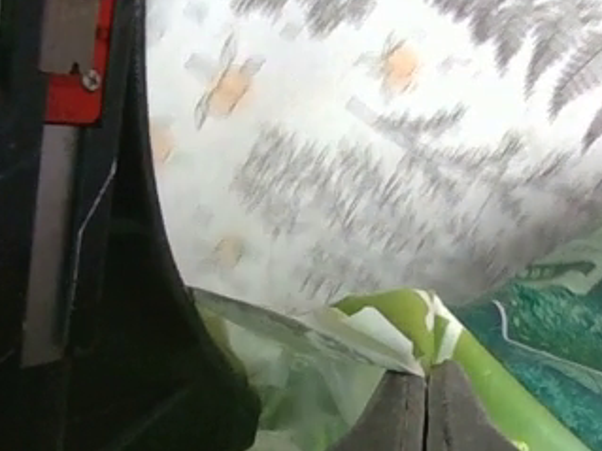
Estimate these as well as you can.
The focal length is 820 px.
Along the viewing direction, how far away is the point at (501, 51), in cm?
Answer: 30.8cm
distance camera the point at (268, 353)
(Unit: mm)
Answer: 172mm
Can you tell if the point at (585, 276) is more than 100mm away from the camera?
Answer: yes
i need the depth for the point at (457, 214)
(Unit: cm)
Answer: 29.4cm
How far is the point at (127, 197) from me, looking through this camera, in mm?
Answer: 126mm
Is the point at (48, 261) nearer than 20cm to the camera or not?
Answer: yes
